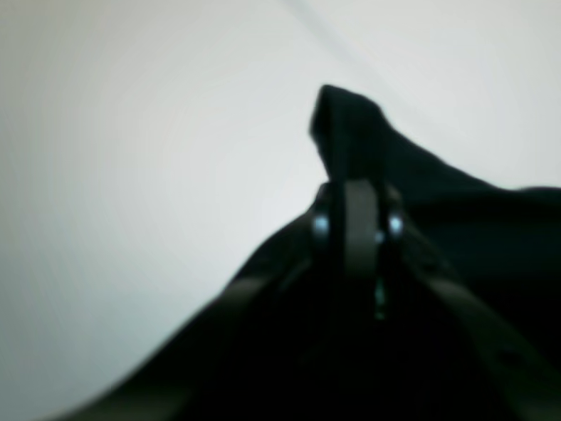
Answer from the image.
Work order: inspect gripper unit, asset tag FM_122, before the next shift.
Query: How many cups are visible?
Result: There are no cups visible in the photo.
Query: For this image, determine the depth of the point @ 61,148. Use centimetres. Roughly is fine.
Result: 28
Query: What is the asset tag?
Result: The asset tag is FM_122.
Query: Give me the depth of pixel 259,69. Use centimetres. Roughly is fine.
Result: 30
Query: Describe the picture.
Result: A blurry close-up shows a dark, fabric-like item with a raised, folded edge against a plain pale background.
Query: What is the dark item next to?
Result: The dark item is next to a plain, pale surface.
